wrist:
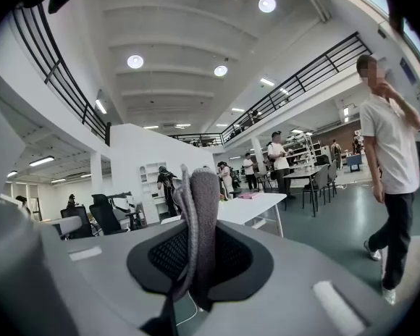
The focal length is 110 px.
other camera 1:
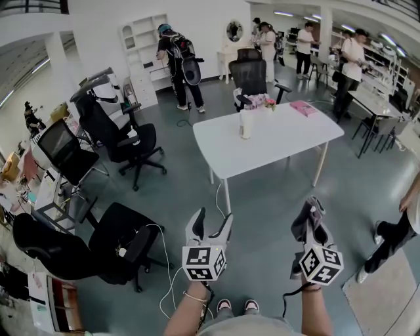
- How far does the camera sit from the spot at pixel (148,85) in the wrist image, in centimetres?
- approx. 449 cm
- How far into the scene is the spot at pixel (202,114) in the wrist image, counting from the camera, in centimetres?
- approx. 814 cm
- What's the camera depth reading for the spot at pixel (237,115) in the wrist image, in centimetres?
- approx. 828 cm
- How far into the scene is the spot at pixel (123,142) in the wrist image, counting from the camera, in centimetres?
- approx. 327 cm
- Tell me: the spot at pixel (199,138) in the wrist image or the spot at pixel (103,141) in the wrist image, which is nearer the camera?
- the spot at pixel (103,141) in the wrist image
